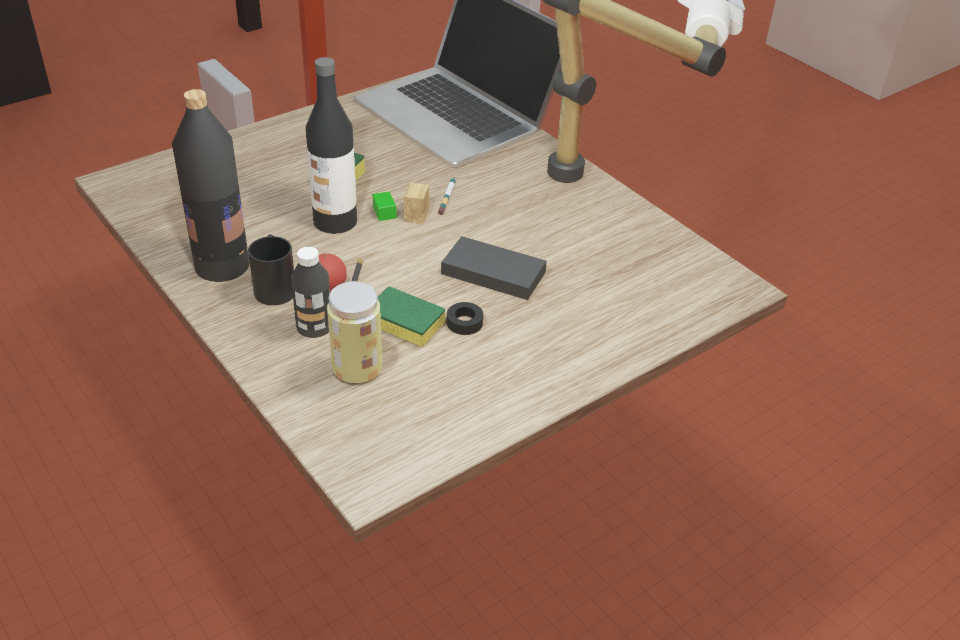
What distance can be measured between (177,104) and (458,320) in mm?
2539

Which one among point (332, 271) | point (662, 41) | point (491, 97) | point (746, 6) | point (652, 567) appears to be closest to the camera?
point (332, 271)

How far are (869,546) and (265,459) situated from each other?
142.1 centimetres

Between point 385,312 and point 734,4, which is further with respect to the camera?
point 734,4

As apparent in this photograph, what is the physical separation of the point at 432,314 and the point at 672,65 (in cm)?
287.0

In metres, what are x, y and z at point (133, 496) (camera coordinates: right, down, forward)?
(-0.800, 0.408, 2.376)

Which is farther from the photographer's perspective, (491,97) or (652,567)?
(652,567)

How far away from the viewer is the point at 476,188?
1.884 meters

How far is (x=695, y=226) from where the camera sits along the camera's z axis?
3277 millimetres

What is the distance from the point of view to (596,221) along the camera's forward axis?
1819 mm

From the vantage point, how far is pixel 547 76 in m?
2.003

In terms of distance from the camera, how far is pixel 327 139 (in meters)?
1.641

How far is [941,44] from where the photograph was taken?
4012 millimetres

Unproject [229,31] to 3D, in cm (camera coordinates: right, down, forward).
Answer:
(-102.3, -117.8, 420.2)

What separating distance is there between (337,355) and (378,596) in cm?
91.6

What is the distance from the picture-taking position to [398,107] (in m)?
2.074

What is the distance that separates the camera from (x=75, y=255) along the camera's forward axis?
304.8 cm
